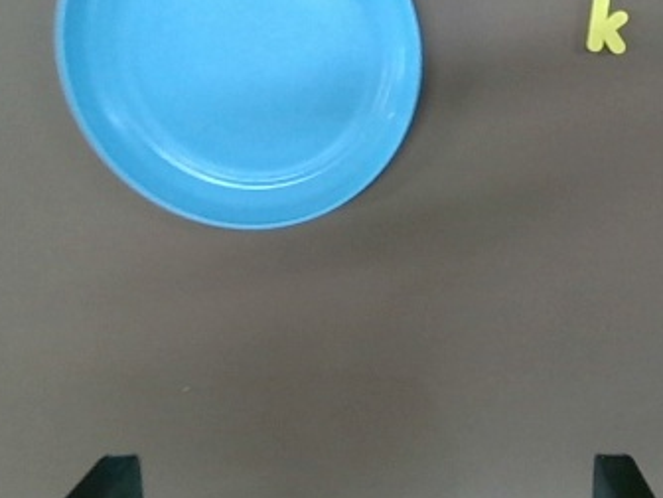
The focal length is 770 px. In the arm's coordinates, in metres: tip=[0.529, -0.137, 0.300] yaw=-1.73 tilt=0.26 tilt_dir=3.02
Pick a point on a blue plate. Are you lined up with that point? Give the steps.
Blue plate: at (239, 40)
Spot straight below the gripper: (394, 118)
Offset right in the image ≈ -0.087 m
Offset up in the image ≈ 0.044 m
Image right, in the arm's axes = (cos(yaw), sin(yaw)) = (cos(-1.73), sin(-1.73)) = (-0.159, -0.987)
Image up, in the arm's axes = (-sin(yaw), cos(yaw)) = (0.987, -0.159)
Move = offset right × image right + offset up × image up = -0.087 × (-0.159, -0.987) + 0.044 × (0.987, -0.159) = (0.057, 0.079) m
Goal = tip + move = (0.529, -0.137) + (0.057, 0.079) = (0.586, -0.058) m
Length of the move = √(0.057² + 0.079²) = 0.097 m
Lined up (within 0.02 m)? 0.097 ≥ 0.02, so no
